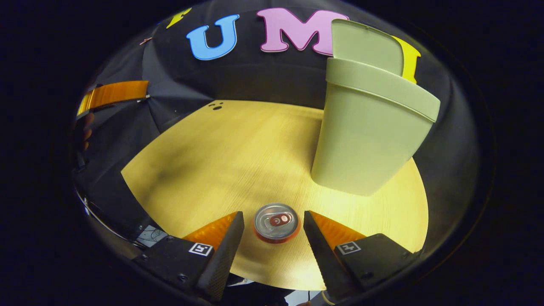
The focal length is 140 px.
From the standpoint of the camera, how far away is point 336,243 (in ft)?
0.239

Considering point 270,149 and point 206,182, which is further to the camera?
point 270,149

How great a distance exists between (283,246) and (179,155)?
1.476 ft

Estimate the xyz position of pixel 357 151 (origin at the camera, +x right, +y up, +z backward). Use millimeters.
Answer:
(138, 11, -190)

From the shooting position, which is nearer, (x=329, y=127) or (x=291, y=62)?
(x=329, y=127)

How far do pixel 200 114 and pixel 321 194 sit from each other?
73.1cm

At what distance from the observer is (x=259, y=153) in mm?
394

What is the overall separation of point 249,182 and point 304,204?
140 millimetres

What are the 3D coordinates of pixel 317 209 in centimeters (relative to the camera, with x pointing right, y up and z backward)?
(9.4, -12.3, -25.3)

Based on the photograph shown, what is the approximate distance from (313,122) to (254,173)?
1.132 ft

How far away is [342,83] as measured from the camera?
130 millimetres

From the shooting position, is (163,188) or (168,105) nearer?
(163,188)

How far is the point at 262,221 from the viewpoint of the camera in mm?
143

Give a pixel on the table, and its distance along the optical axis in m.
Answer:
[221,153], 0.401 m

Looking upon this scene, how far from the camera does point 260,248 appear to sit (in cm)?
19.3

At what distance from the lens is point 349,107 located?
5.86 inches

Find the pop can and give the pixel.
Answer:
(276, 222)

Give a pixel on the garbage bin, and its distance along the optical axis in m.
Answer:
(365, 132), 0.160 m

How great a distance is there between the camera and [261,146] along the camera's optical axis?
0.418 metres

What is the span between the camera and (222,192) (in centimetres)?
29.4
